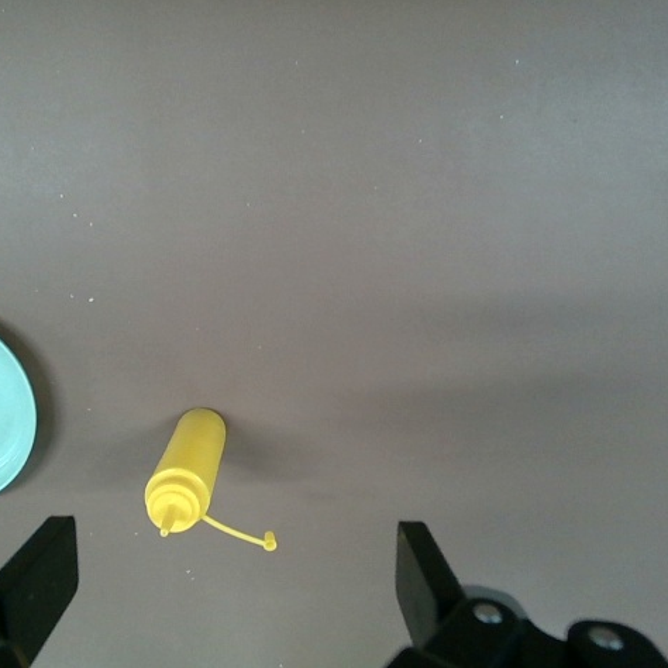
the yellow squeeze bottle ahead of fingertips along the approach axis: 21.7 centimeters
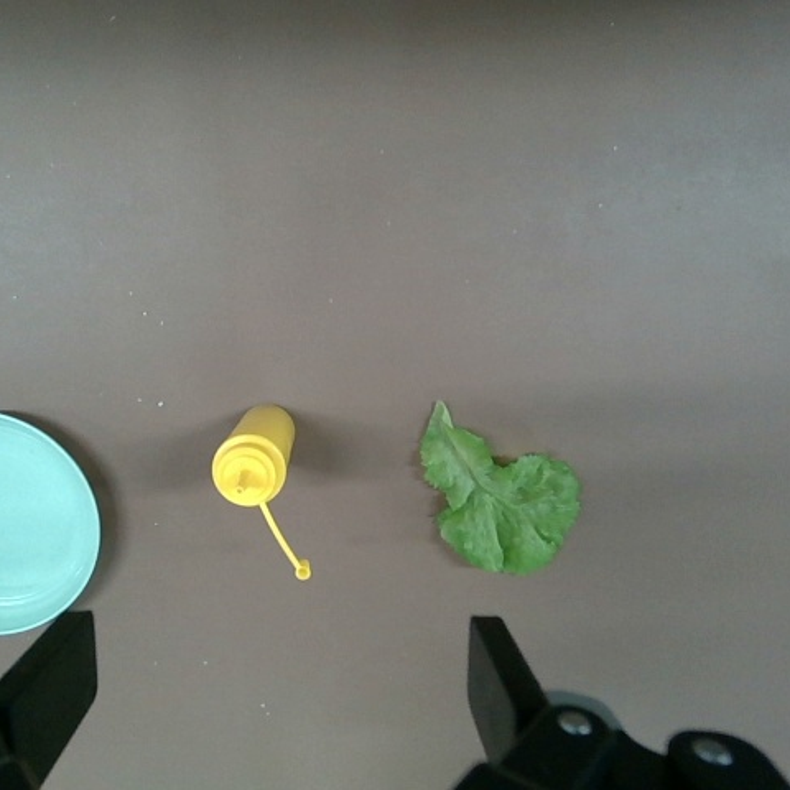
the lettuce leaf ahead of fingertips along the approach axis: 37.9 centimeters
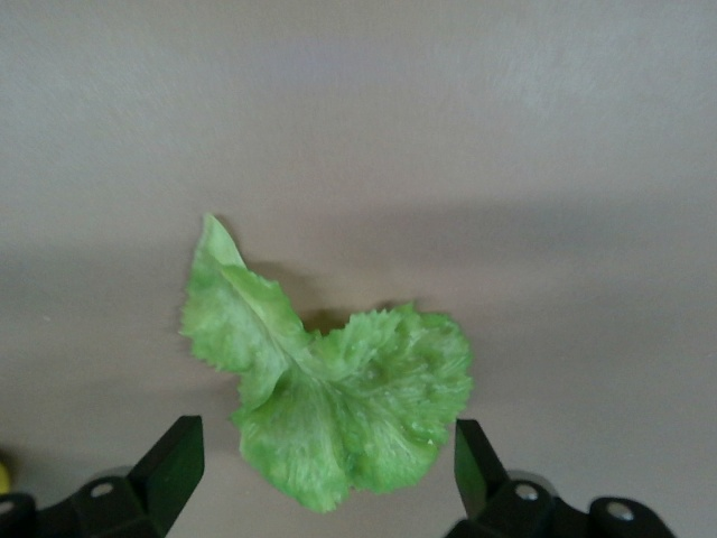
the leaf at pixel (350, 408) ahead of fingertips along the approach axis: 5.5 centimeters
